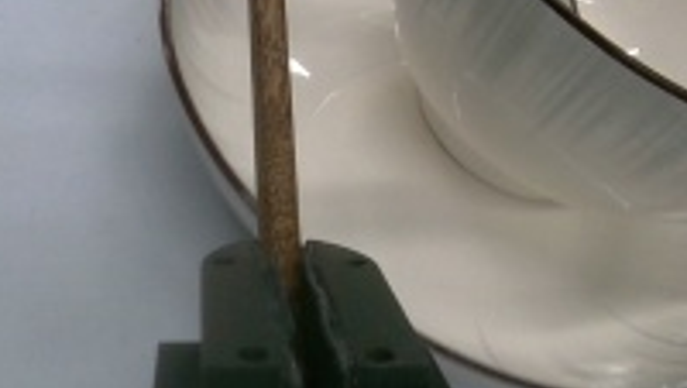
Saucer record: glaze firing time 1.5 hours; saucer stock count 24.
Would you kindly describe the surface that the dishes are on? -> They are on a plain, pale bluish-grey surface.
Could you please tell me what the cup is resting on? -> A white saucer.
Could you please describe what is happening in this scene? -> A dark gripper is holding a thin brown stick upright between its two fingers. Behind it, a white cup with a dark rim sits on a matching saucer. The dishes rest on a plain, pale bluish-grey surface.
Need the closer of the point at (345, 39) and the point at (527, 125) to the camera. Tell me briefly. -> Looks like the point at (527, 125).
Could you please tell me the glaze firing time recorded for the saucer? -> The recorded glaze firing time for the saucer is 1.5 hours.
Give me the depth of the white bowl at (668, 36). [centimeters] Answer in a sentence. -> The white bowl at (668, 36) sits about 23.3 cm away.
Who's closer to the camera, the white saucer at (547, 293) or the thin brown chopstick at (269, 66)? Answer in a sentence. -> I'd say the thin brown chopstick.
